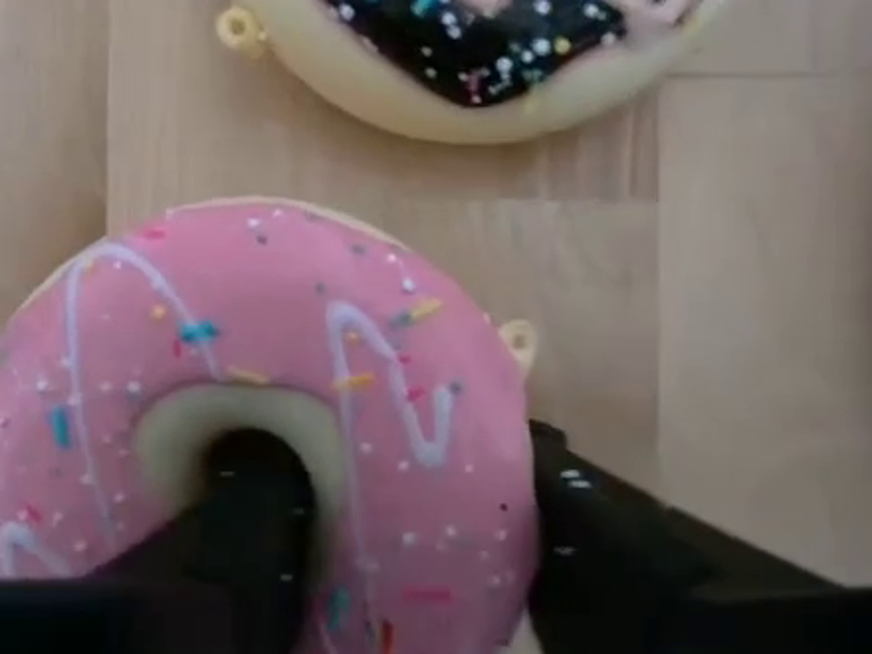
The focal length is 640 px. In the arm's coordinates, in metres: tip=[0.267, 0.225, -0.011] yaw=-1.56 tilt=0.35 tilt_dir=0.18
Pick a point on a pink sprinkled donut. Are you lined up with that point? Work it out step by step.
Pink sprinkled donut: pixel (260, 377)
Going straight down, the gripper lands at: (403, 448)
Error right in the picture ≈ -0.018 m
Error up in the picture ≈ 0.014 m
Picture right, in the arm's axes = (cos(yaw), sin(yaw)) = (cos(-1.56), sin(-1.56)) = (0.011, -1.000)
Picture up, in the arm's axes = (-sin(yaw), cos(yaw)) = (1.000, 0.011)
Move = error right × picture right + error up × picture up = -0.018 × (0.011, -1.000) + 0.014 × (1.000, 0.011) = (0.014, 0.018) m
New position = tip + move = (0.267, 0.225) + (0.014, 0.018) = (0.281, 0.243) m
Length of the move = √(0.014² + 0.018²) = 0.023 m
Lined up (within 0.02 m)? 0.023 ≥ 0.02, so no
